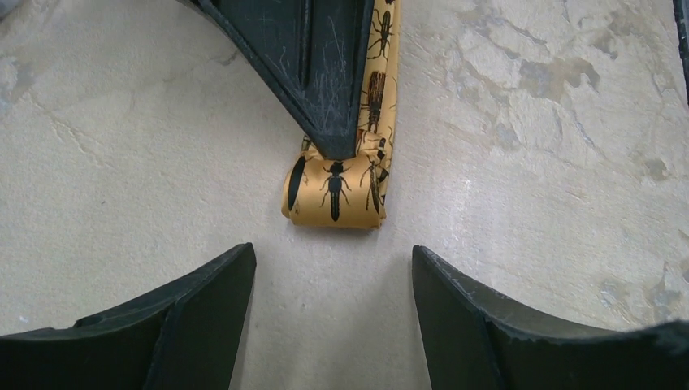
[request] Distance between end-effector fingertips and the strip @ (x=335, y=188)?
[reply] about 28 millimeters
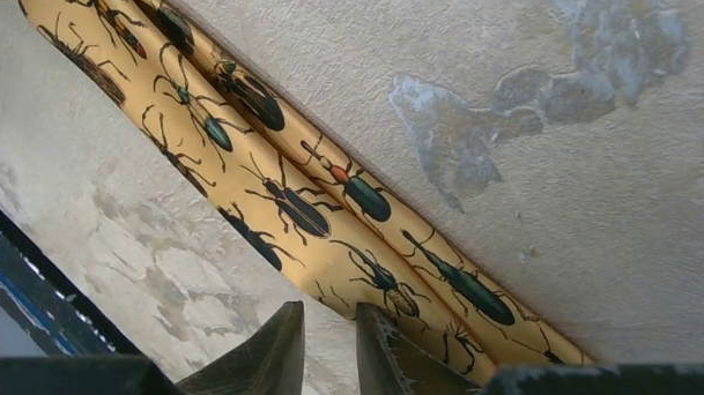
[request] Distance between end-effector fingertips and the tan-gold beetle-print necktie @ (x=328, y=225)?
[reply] about 27 millimeters
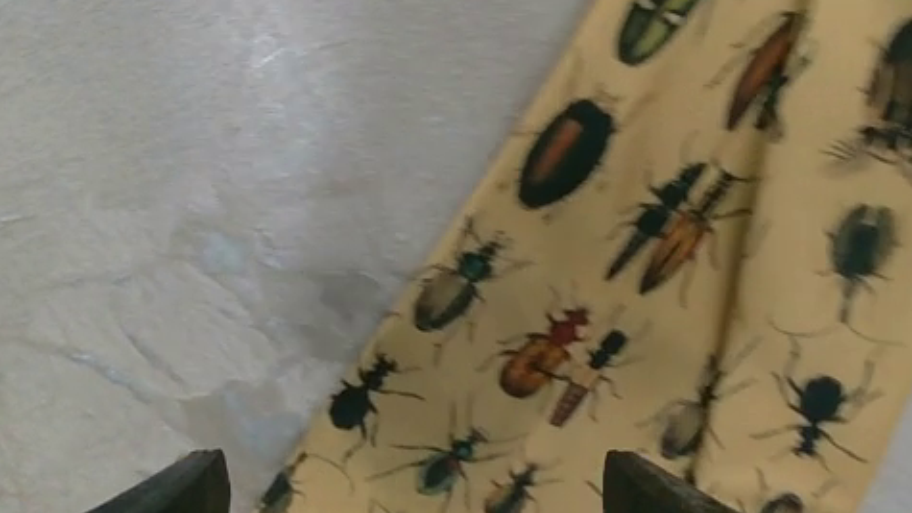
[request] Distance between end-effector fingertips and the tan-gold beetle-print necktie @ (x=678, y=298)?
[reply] about 63 millimeters
